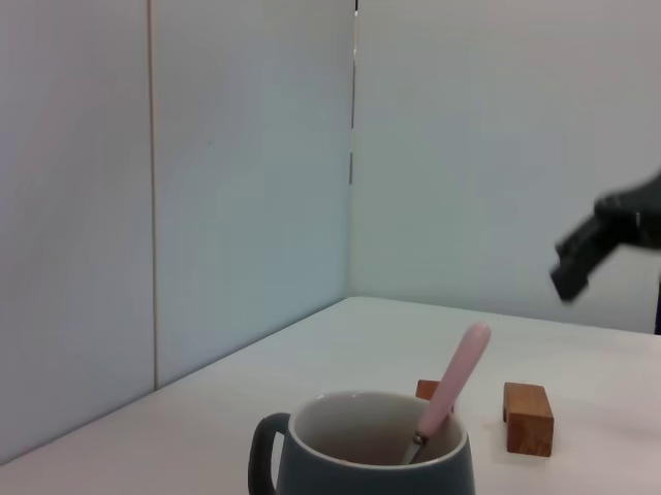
(1) Which of pixel <94, 218> and pixel <350, 415> is the camera farther from?
Solution: pixel <94, 218>
(2) Now find how far pixel <352, 61> is from pixel <94, 218>. (Unit: millimeters) Number only.
Solution: 514
(3) how far between pixel <247, 58> and pixel <448, 240>
(Unit: millimeters) Number only.
Solution: 386
(4) What depth does the camera see pixel <352, 61> at, in millimeters? Number only.
Solution: 876
(5) Depth estimate for pixel <448, 240>, please. (Unit: millimeters) Number only.
Solution: 870
(6) Tell me the distance between pixel <350, 415> and pixel <23, 410>. (Unit: millimeters) Number only.
Solution: 259
